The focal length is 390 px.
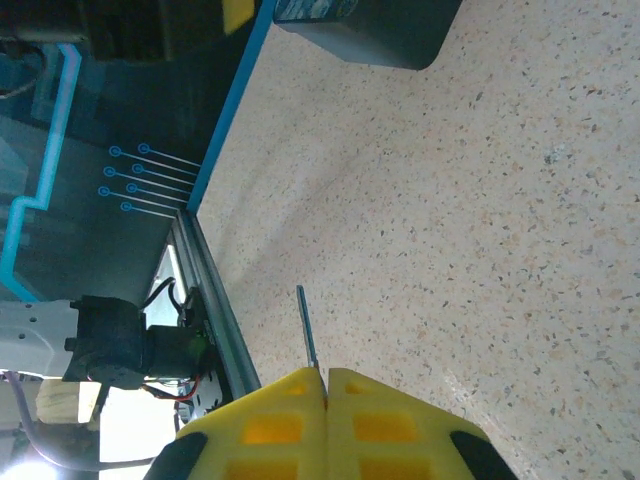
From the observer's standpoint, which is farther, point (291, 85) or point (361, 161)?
point (291, 85)

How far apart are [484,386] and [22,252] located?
0.732 m

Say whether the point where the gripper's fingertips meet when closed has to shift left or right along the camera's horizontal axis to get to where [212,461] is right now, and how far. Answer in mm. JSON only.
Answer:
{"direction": "left", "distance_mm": 17}

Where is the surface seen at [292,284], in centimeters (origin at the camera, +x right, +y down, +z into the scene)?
(-2.6, 3.7, 35.8)

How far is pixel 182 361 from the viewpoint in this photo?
17.64 inches

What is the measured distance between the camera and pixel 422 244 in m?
0.245

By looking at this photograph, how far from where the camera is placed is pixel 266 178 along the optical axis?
44.5cm

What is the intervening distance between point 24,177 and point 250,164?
1.225 ft

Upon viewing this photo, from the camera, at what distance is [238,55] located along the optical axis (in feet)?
2.050

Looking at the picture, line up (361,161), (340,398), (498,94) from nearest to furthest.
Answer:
1. (340,398)
2. (498,94)
3. (361,161)

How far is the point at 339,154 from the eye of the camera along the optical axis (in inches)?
13.29

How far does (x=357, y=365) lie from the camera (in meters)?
0.271

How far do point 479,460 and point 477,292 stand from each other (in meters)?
0.166

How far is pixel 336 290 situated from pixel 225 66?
0.482 m

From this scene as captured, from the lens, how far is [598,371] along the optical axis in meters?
0.159

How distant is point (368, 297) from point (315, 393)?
7.96 inches

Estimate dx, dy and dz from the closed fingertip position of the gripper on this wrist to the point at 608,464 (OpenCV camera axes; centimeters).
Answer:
(11.0, 5.1, 5.8)

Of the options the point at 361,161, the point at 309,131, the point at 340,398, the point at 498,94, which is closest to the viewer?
the point at 340,398

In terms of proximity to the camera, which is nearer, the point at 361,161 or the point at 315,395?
the point at 315,395

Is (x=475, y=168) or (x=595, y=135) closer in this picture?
(x=595, y=135)

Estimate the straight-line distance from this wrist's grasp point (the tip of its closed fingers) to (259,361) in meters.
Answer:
0.304

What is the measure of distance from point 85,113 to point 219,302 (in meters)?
0.361

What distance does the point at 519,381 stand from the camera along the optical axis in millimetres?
183

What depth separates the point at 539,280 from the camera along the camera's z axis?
18.5 centimetres

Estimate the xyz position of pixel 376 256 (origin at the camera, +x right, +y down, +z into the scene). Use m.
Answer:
(0.039, 0.009, 0.277)

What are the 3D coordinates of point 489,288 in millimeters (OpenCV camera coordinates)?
(88, 23, 204)

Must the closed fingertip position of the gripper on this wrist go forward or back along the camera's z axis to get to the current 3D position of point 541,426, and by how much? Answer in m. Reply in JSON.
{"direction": "forward", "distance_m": 0.079}
